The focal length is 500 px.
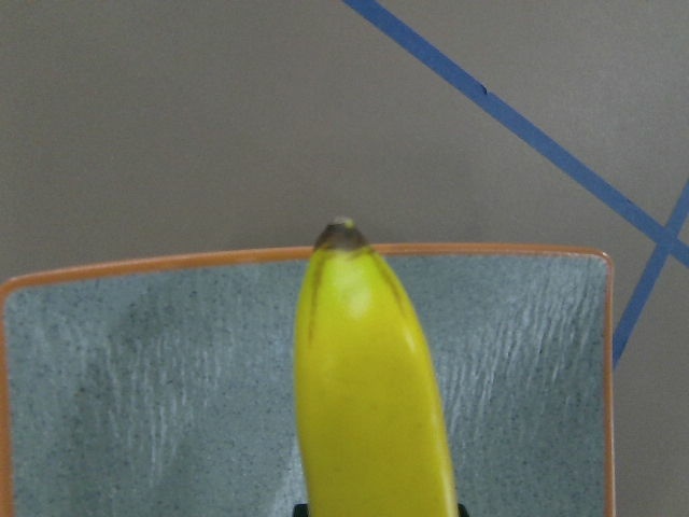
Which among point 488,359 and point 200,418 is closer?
point 200,418

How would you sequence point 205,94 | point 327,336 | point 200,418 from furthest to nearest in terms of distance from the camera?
point 205,94 > point 200,418 > point 327,336

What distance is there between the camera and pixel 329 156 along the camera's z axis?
230 mm

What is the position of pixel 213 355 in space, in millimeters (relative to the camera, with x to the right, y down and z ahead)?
(-44, 32, 169)

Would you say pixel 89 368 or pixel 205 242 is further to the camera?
pixel 205 242

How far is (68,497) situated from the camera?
0.155 metres

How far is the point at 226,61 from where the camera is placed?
0.218m

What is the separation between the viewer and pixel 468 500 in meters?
0.205

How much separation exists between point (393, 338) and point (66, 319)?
96mm

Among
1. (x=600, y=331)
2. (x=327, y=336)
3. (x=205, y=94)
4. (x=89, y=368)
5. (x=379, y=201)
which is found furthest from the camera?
(x=379, y=201)

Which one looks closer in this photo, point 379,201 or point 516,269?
point 516,269

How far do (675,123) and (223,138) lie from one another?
0.812 ft

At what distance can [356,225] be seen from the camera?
232mm

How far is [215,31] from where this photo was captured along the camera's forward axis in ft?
0.710

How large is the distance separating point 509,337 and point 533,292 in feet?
0.064

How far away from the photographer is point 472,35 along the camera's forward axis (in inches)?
9.72

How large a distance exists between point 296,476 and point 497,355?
8.9cm

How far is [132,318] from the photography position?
0.506ft

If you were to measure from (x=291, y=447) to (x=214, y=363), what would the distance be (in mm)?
45

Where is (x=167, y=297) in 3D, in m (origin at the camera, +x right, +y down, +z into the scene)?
(-0.055, 0.012, 0.156)

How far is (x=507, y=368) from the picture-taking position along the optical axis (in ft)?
0.640

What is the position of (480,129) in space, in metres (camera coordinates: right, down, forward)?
(0.068, -0.065, 0.249)

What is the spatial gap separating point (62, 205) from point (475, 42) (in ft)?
0.667
